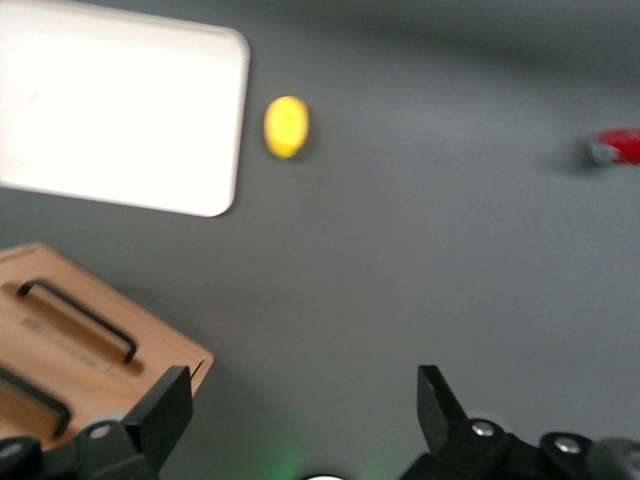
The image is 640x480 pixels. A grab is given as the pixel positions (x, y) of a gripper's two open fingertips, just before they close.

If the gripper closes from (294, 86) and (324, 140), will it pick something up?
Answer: No

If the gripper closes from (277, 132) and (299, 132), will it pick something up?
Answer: No

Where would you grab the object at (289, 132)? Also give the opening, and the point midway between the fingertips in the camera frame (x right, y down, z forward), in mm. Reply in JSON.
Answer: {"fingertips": [[263, 128], [312, 129]], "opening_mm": 72, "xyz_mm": [-54, -164, 566]}

